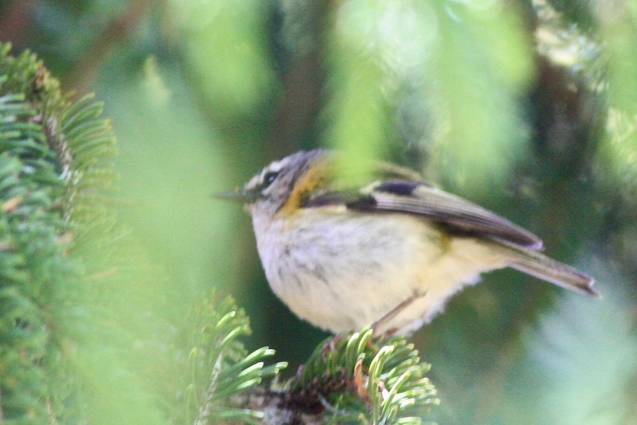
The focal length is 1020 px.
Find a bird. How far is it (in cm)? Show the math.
Position in the image: (379, 246)
Edge pixels: (219, 194), (593, 278)
Size in pixels = √((593 − 219)² + (278 − 194)²) = 383 px
Real size ≈ 8.8 cm
Distance from the camera = focal length × real size ÷ size in pixels = 1020 × 8.8 ÷ 383 = 23.4 cm
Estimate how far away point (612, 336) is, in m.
0.224
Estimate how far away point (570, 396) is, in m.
0.227
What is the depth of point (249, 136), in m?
0.245
